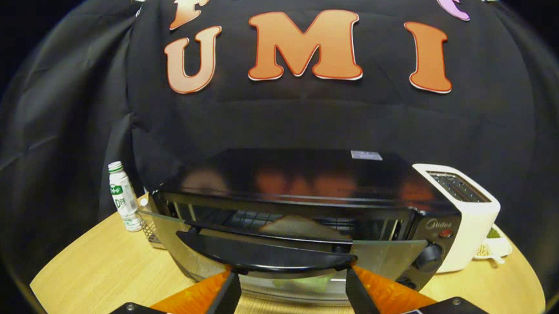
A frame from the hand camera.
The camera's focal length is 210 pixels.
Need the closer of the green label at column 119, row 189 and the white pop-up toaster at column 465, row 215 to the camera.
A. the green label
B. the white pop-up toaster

B.

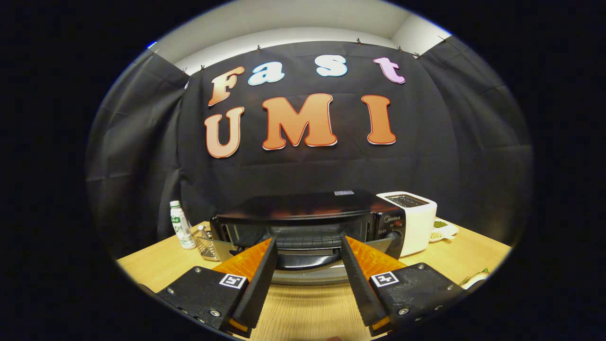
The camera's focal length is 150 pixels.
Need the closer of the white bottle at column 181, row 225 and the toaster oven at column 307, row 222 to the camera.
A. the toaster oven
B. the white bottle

A.

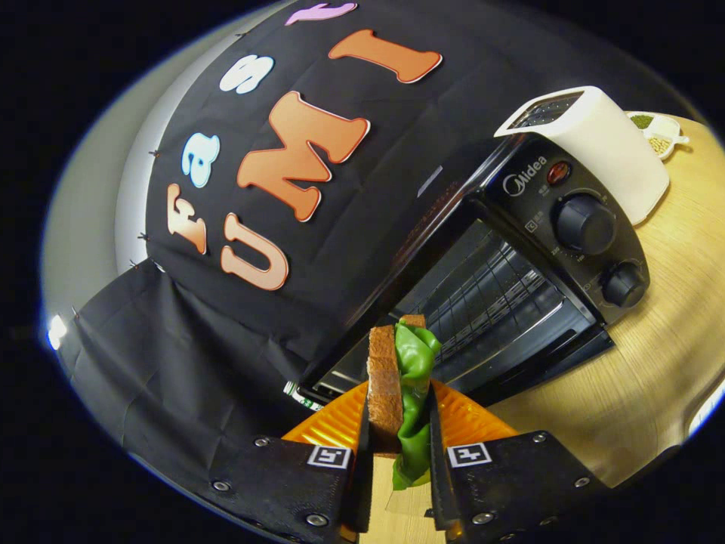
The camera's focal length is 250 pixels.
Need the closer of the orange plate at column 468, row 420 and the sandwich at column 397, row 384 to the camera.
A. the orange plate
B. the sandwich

A.

